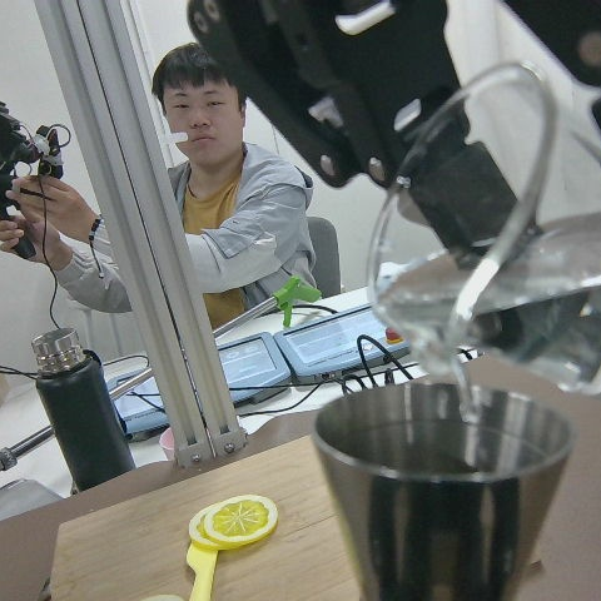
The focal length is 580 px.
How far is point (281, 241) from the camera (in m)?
1.253
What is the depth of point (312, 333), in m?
1.084
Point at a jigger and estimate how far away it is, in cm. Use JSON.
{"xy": [442, 497], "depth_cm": 13.2}
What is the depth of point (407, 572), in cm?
14.2
